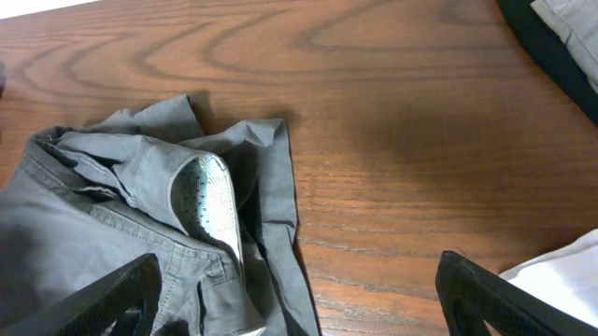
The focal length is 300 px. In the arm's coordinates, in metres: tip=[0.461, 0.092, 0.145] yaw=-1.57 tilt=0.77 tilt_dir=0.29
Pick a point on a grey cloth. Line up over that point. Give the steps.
Grey cloth: pixel (88, 217)
Where the gripper would land: (349, 268)
Gap right in the picture ≈ -0.226 m
Gap up in the picture ≈ 0.040 m
Picture right, in the arm's axes = (cos(yaw), sin(yaw)) = (cos(-1.57), sin(-1.57)) = (0.001, -1.000)
Picture up, in the arm's axes = (-sin(yaw), cos(yaw)) = (1.000, 0.001)
Move = gap right × picture right + gap up × picture up = -0.226 × (0.001, -1.000) + 0.040 × (1.000, 0.001) = (0.040, 0.226) m
Goal = tip + move = (0.461, 0.092) + (0.040, 0.226) = (0.501, 0.318) m
Length of the move = √(0.040² + 0.226²) = 0.230 m
Lined up already (within 0.02 m)? 0.230 ≥ 0.02, so no
